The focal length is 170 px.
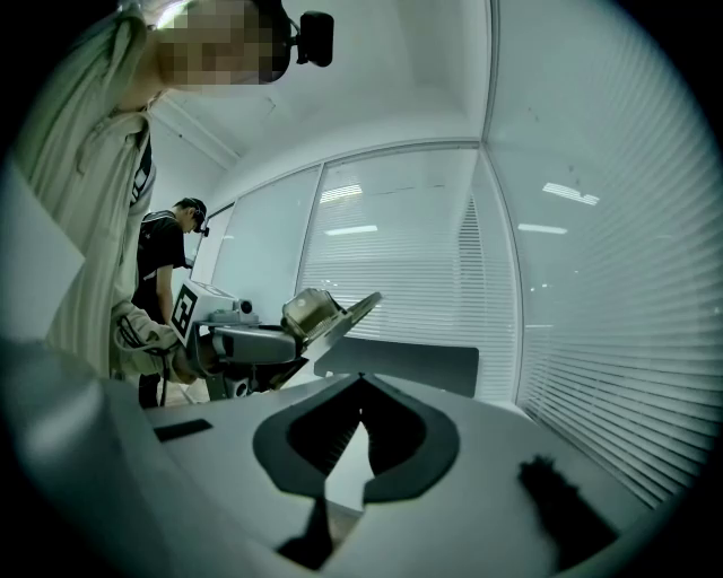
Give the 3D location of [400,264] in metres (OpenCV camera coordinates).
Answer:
(0.175, -0.105, 0.786)

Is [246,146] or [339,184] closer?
[339,184]

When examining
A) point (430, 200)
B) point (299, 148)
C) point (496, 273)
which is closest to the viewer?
point (496, 273)

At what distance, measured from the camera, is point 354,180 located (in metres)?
1.00

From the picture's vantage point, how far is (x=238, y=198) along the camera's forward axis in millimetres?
1426

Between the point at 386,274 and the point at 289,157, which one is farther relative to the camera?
the point at 289,157

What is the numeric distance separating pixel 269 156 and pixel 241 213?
810mm

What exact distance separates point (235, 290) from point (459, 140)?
1925mm

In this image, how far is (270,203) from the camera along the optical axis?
47.78 inches

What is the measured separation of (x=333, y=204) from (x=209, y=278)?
4.394 ft

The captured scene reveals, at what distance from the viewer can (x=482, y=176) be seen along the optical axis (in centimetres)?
77.2

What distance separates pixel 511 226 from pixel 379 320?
809 millimetres

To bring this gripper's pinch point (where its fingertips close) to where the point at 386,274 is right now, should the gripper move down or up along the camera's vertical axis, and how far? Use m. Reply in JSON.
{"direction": "up", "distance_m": 0.111}

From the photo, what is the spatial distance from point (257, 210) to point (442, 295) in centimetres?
153.5

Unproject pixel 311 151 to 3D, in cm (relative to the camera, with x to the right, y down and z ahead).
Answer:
(-46.5, -121.4, 125.8)

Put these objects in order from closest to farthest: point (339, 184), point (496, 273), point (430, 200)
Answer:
point (496, 273) < point (430, 200) < point (339, 184)

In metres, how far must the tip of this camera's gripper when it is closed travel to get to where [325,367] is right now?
0.74

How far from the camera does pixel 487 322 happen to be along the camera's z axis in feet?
2.05

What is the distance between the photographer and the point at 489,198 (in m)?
0.73

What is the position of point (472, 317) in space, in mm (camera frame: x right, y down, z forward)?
(465, 130, 647)

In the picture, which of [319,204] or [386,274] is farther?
[319,204]

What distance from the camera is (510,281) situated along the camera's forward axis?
631mm

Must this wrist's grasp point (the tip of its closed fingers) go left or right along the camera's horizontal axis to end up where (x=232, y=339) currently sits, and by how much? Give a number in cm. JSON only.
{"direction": "left", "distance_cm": 11.3}

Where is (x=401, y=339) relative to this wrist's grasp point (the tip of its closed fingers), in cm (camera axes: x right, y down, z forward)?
(17.2, 17.2, 60.2)

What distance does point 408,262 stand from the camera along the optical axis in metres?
0.78

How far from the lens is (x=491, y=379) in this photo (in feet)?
1.84

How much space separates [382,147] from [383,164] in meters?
0.20
